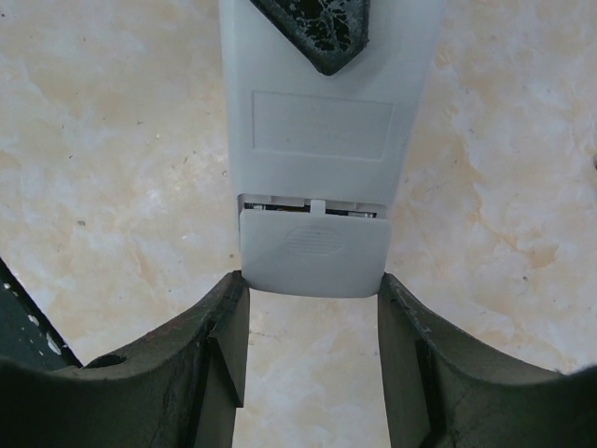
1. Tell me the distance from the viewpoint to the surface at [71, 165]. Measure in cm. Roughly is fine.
23 centimeters.
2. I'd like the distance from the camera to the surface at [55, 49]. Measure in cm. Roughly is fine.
22 centimeters.
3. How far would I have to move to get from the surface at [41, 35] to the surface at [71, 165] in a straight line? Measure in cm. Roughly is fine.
7 centimeters.
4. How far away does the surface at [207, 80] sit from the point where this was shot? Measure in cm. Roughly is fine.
22 centimeters.
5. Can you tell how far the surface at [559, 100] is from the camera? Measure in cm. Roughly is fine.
23 centimeters.
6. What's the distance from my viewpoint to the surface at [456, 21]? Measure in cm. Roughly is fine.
22 centimeters.
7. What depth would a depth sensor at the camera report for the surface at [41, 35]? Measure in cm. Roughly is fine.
22 centimeters.
